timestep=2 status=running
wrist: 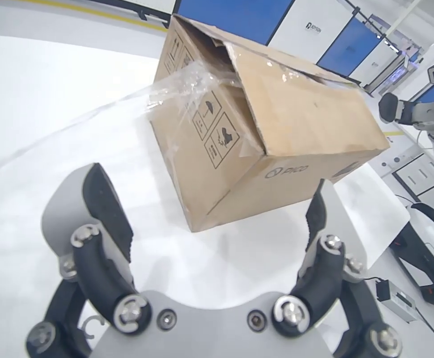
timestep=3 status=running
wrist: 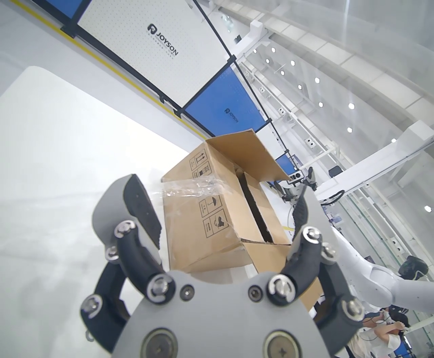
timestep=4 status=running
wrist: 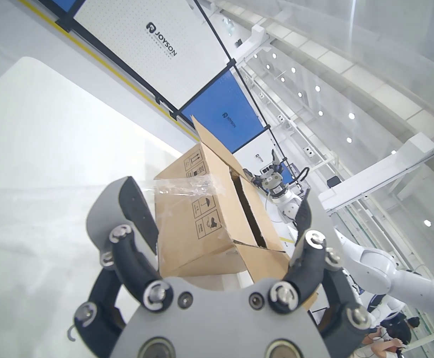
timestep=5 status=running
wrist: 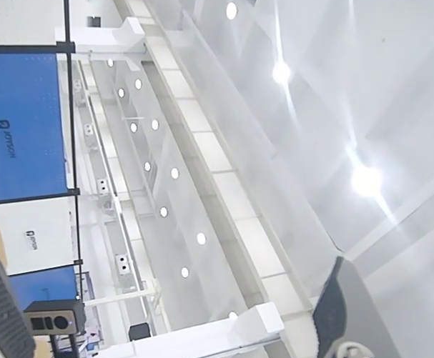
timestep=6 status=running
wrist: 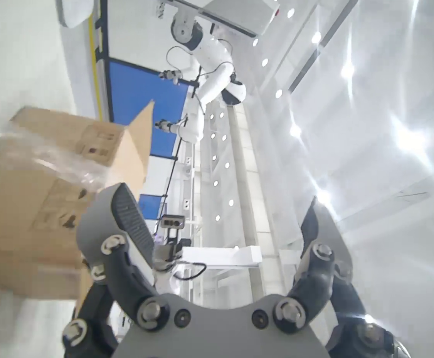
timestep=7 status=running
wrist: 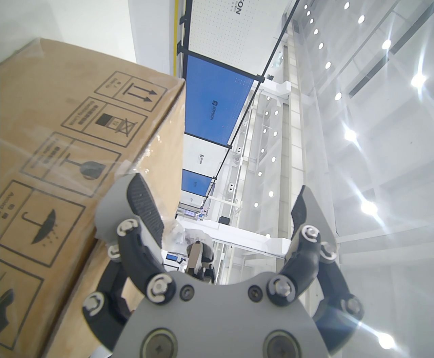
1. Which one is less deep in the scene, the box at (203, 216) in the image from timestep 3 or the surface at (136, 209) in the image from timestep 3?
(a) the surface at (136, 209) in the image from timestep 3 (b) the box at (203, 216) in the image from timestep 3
(a) the surface at (136, 209) in the image from timestep 3
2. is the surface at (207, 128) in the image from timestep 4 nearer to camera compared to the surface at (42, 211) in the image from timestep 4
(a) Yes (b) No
(b) No
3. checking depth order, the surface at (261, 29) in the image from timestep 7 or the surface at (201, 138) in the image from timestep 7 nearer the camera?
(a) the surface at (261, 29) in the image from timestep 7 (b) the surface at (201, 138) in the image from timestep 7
(a) the surface at (261, 29) in the image from timestep 7
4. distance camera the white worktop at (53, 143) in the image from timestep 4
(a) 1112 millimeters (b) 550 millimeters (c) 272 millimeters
(c) 272 millimeters
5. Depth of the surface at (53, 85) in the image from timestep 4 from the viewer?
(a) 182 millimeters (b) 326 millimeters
(b) 326 millimeters
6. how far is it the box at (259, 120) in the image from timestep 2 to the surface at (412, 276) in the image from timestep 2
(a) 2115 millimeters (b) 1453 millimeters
(a) 2115 millimeters
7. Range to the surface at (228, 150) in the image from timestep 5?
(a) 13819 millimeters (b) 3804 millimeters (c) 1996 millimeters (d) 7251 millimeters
(d) 7251 millimeters
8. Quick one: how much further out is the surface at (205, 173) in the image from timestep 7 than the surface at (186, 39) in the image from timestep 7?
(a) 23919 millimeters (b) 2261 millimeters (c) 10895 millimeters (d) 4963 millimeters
(b) 2261 millimeters
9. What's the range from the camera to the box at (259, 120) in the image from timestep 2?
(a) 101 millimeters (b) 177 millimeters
(b) 177 millimeters
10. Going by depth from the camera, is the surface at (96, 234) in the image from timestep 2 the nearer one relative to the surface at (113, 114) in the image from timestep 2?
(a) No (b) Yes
(b) Yes
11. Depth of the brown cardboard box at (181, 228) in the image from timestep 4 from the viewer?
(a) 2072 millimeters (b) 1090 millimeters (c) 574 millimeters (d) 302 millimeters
(d) 302 millimeters
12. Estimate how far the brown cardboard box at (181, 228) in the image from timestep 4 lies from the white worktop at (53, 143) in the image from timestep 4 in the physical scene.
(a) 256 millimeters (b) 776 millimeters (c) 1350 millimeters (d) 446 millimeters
(a) 256 millimeters
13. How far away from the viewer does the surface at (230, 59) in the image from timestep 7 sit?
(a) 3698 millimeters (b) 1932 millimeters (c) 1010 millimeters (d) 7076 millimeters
(b) 1932 millimeters
